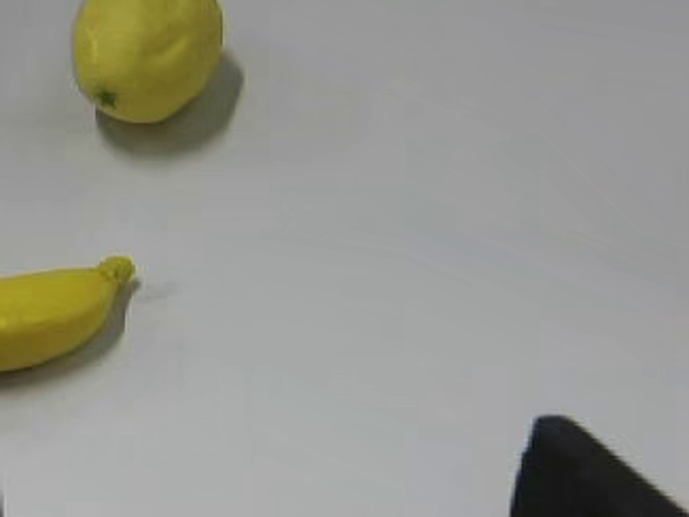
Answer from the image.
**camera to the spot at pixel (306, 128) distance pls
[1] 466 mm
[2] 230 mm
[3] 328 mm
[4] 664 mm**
[1] 466 mm

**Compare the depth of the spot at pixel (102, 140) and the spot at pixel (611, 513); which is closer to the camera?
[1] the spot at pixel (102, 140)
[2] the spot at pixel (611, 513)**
[2] the spot at pixel (611, 513)

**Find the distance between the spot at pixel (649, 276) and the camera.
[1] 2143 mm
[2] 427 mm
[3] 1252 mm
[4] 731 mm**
[2] 427 mm

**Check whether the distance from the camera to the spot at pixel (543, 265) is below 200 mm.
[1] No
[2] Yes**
[1] No

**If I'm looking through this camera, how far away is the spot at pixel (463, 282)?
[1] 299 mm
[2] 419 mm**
[2] 419 mm

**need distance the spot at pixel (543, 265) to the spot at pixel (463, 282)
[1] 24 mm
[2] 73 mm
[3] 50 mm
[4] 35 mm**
[4] 35 mm

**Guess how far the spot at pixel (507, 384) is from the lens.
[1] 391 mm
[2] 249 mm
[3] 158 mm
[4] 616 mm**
[1] 391 mm

